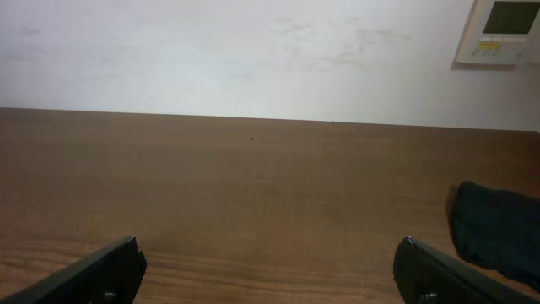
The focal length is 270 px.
The black garment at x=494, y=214 lies roughly 38.8 cm from the fingertips.
